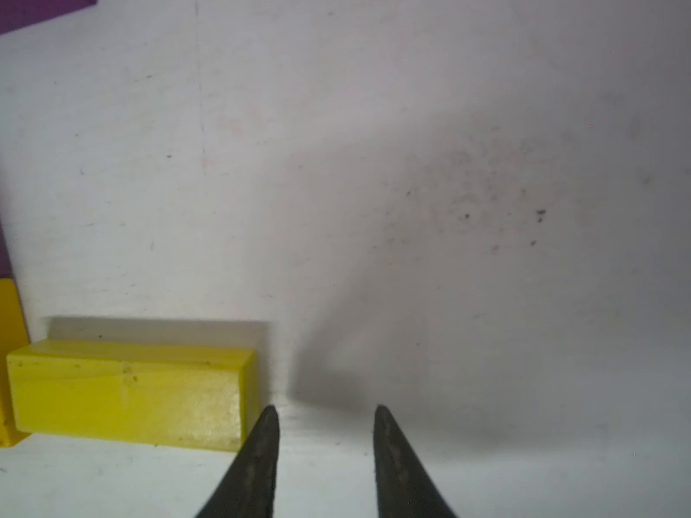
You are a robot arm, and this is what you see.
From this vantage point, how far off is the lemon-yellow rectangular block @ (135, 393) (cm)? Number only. 9.9
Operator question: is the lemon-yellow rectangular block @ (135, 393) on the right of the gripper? No.
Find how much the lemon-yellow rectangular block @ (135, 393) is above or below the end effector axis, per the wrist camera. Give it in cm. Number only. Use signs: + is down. -0.5
